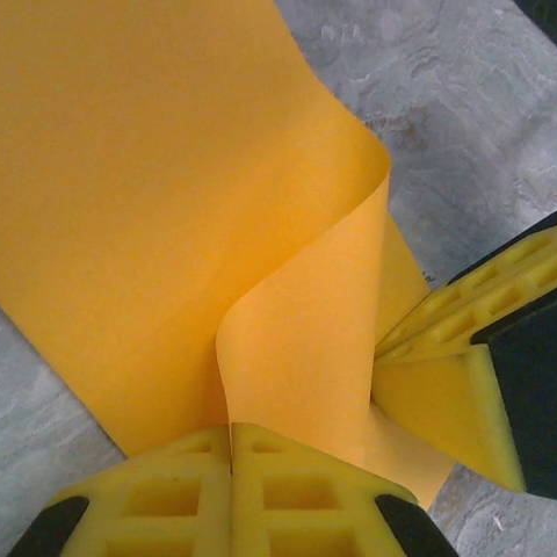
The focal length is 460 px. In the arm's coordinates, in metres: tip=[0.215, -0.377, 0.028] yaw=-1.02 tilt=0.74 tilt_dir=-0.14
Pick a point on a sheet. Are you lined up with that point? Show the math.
Sheet: at (102, 174)
Going straight down, the gripper lands at: (203, 438)
Offset right in the picture ≈ -0.025 m
Offset up in the picture ≈ 0.057 m
Picture right, in the arm's axes = (cos(yaw), sin(yaw)) = (cos(-1.02), sin(-1.02)) = (0.523, -0.852)
Picture up, in the arm's axes = (-sin(yaw), cos(yaw)) = (0.852, 0.523)
Move = offset right · picture right + offset up · picture up = -0.025 · (0.523, -0.852) + 0.057 · (0.852, 0.523) = (0.035, 0.051) m
Goal = tip + move = (0.215, -0.377) + (0.035, 0.051) = (0.250, -0.326) m
Distance to move = √(0.035² + 0.051²) = 0.062 m
Lined up (within 0.02 m)? 0.062 ≥ 0.02, so no
